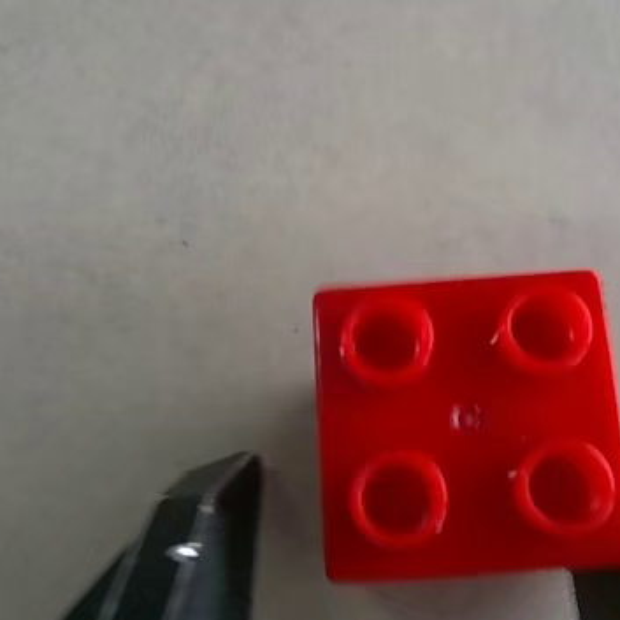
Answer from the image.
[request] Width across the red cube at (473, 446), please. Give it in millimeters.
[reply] 32
